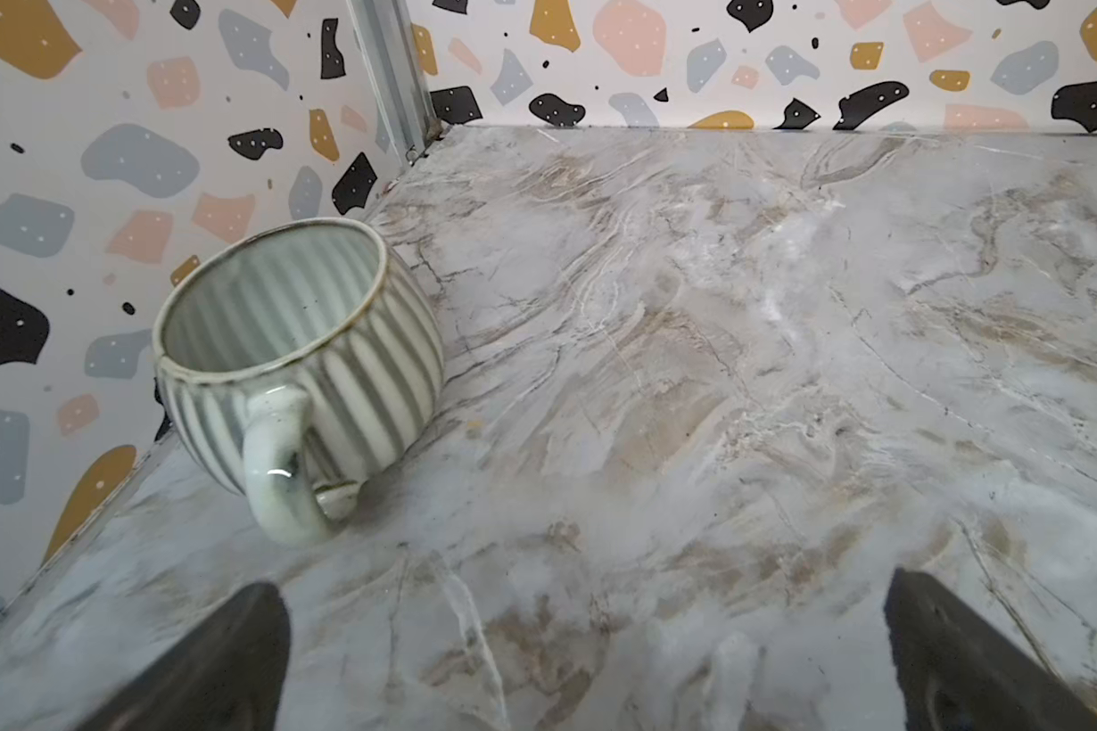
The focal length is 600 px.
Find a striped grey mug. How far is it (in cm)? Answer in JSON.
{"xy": [314, 409], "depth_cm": 20.0}
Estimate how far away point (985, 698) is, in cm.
7.1
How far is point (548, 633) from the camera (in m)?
0.20
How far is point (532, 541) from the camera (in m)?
0.22
